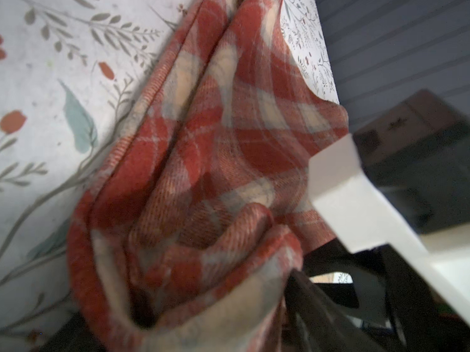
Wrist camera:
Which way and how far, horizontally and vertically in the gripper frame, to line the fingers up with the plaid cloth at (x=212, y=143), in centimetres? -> 0.6 cm to the right, 3.3 cm up
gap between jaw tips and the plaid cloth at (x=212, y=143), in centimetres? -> 8.3 cm
